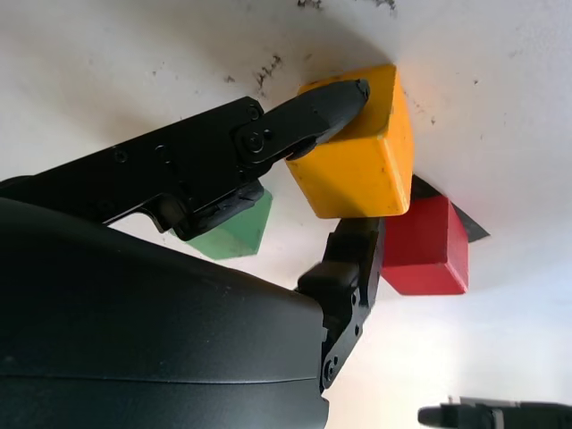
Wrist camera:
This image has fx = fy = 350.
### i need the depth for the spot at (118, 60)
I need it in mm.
181 millimeters

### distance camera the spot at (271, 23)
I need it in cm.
14.9 centimeters

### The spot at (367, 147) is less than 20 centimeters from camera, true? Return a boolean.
true

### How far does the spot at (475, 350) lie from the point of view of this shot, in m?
0.482 meters

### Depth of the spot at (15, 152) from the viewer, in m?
0.273 meters

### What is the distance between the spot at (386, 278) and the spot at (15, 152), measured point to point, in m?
0.296 meters

